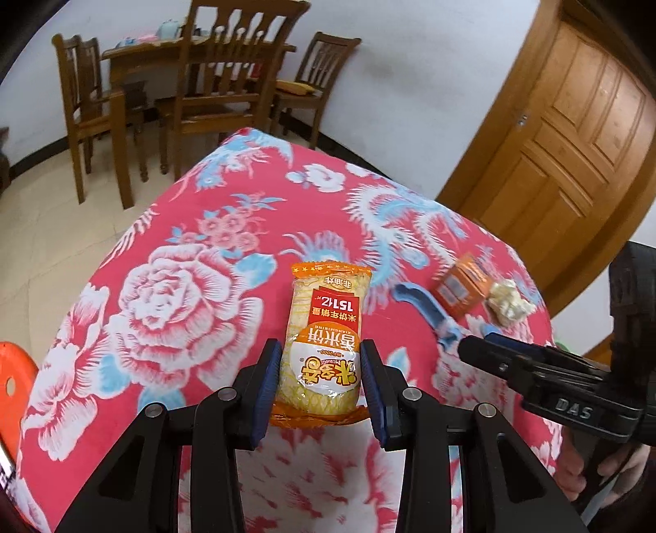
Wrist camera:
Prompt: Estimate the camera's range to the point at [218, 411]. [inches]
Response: 2.6 inches.

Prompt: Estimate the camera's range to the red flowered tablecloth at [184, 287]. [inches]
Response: 6.4 inches.

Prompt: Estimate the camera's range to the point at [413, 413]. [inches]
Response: 2.8 inches.

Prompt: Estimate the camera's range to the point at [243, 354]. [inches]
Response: 5.9 inches.

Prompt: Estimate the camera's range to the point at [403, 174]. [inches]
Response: 54.8 inches.

